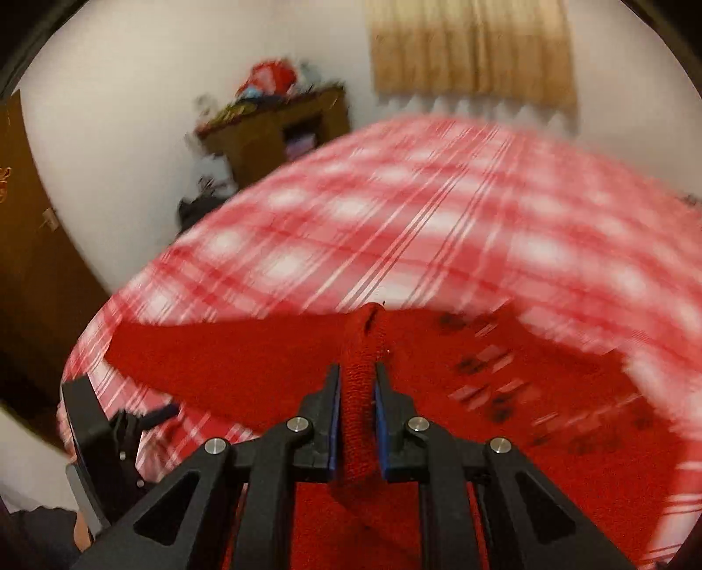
Camera-wise, the spot at pixel <145, 201> or the spot at pixel <324, 169>, which is closer?
(a) the spot at pixel <324, 169>
(b) the spot at pixel <145, 201>
Answer: a
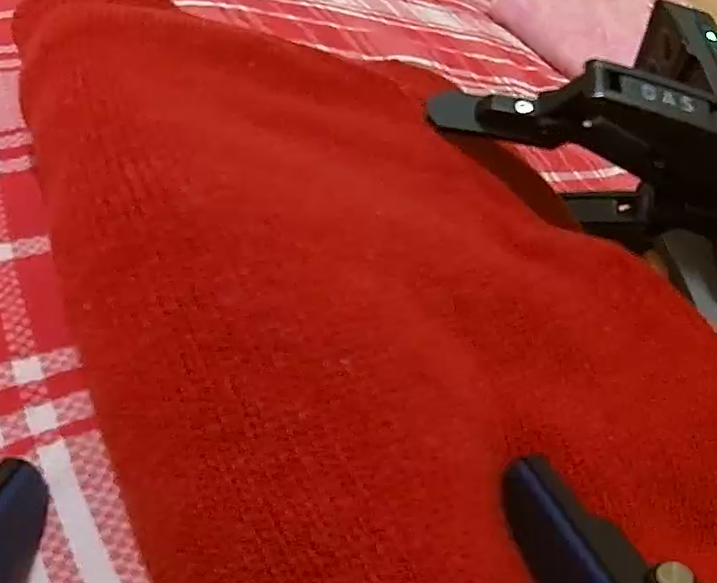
Camera-wise, the spot at pixel <495, 206> or the spot at pixel <289, 353>, which is closer?
(a) the spot at pixel <289, 353>
(b) the spot at pixel <495, 206>
Answer: a
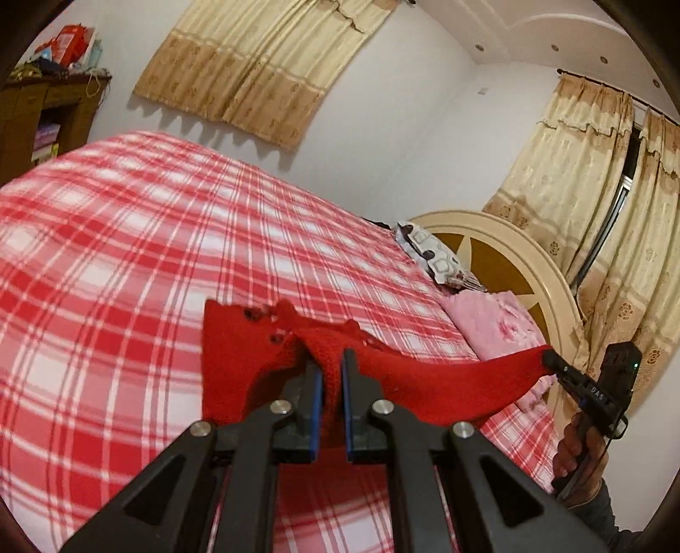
Camera-wise, the spot at pixel <514, 104> or the spot at pixel <303, 497>, which is closer?
(a) the spot at pixel <514, 104>
(b) the spot at pixel <303, 497>
Answer: b
